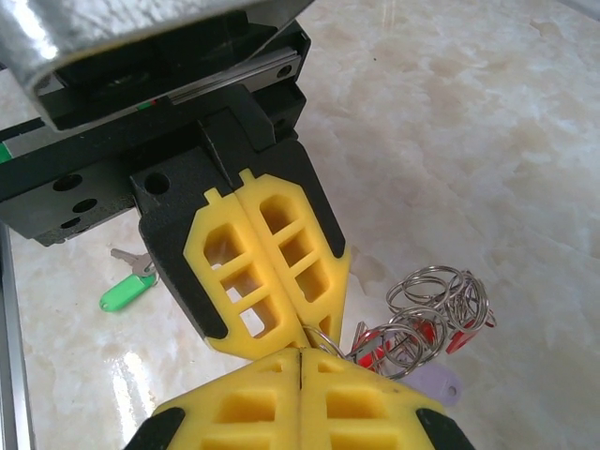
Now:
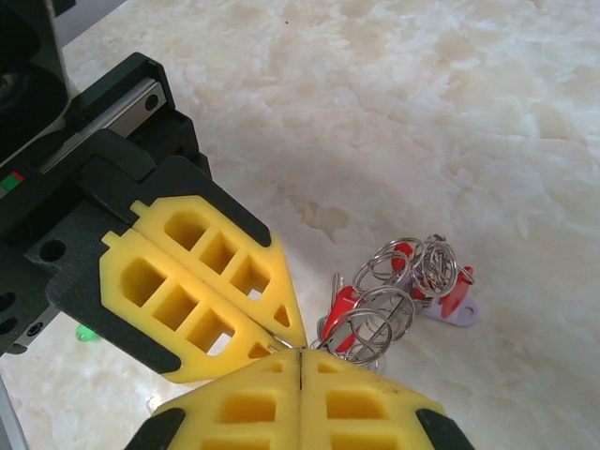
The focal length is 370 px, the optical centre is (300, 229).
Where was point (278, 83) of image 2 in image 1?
[352, 118]
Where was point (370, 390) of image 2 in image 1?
on the gripper
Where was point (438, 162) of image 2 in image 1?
[484, 246]
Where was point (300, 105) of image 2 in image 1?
[367, 146]
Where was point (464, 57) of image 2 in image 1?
[537, 150]
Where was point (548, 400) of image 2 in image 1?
out of view
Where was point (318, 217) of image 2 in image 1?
[356, 262]
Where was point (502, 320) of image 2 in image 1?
[505, 421]
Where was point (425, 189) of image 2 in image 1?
[465, 269]
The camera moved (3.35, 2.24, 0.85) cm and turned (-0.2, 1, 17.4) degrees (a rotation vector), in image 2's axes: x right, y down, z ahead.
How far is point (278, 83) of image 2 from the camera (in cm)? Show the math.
Match in image 1: (352, 118)
Lens distortion: small
Without the rotation = (352, 118) rotated by (0.2, -1, -17.4) degrees = (310, 107)
Shift in x = 310 - 278 = 32 px
Pixels from centre = 310 - 300 = 10 px
Depth = (focal length * move right - pixels from centre * move ahead) / shift = (370 * 3.35 - 10 * 0.85) / 32 = (1239.5 - 8.5) / 32 = 1231 / 32 = 38.5 cm
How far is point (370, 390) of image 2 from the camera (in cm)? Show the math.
Match in image 1: it moves with the camera, so can't triangulate
Depth by eye: about 7.0 cm
